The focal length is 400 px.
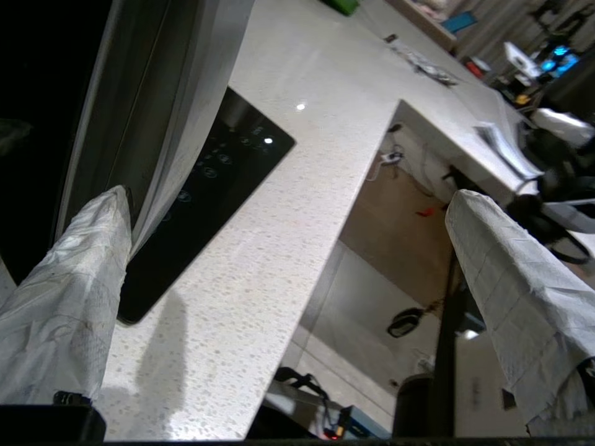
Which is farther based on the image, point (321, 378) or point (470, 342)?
point (321, 378)

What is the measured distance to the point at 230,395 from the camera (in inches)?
10.25

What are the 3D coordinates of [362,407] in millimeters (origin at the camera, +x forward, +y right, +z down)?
(1214, 192, 552)

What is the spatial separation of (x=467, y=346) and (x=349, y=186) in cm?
22.9

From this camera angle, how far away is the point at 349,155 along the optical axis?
0.535 metres

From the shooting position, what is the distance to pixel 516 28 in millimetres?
2679

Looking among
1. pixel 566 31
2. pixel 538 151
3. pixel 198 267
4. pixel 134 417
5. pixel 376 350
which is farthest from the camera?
pixel 566 31

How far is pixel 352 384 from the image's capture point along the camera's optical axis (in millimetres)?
1242

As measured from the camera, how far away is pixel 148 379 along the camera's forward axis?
23.7 cm

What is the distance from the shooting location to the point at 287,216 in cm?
39.9

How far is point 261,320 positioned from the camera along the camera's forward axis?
0.311 metres

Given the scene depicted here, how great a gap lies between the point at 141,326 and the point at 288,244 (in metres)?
0.161

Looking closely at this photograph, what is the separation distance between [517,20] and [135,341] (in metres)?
3.133

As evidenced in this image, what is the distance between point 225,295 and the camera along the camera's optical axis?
0.306 metres

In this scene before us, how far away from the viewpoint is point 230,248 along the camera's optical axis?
33.5cm

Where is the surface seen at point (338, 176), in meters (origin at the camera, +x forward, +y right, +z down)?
(0.492, 0.047, -0.055)

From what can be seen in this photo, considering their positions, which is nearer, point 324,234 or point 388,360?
point 324,234

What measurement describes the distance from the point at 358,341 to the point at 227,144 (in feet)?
3.566

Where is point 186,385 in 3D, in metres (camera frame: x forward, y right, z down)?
(0.248, -0.071, 0.103)

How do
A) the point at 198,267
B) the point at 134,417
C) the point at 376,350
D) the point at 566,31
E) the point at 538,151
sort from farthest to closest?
the point at 566,31 → the point at 376,350 → the point at 538,151 → the point at 198,267 → the point at 134,417

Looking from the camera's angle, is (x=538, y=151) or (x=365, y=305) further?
(x=365, y=305)

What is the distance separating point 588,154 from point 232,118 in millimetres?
438

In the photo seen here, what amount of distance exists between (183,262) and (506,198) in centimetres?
61.6
